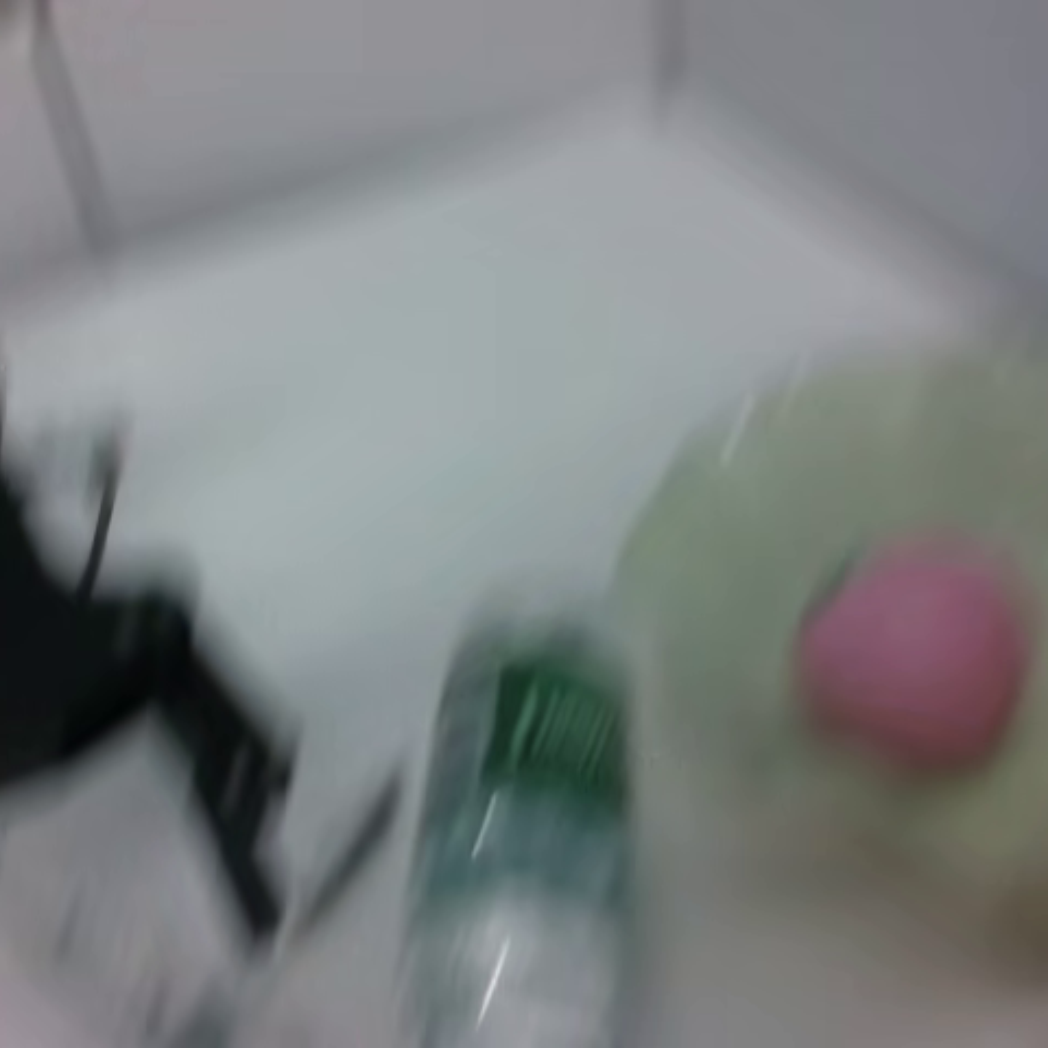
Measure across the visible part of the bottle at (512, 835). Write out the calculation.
Physical size ≈ 6.0 cm
Opposite edges: (415, 835), (632, 835)
Apparent size = 632 − 415 = 217 px
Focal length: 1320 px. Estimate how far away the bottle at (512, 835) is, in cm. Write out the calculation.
Depth = focal length × physical size / apparent size = 1320 × 6.0 / 217 = 36.5 cm
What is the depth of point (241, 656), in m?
0.51
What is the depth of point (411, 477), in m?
0.59
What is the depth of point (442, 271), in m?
0.74
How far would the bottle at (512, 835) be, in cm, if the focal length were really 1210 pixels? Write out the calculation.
Depth = focal length × physical size / apparent size = 1210 × 6.0 / 217 = 33.5 cm
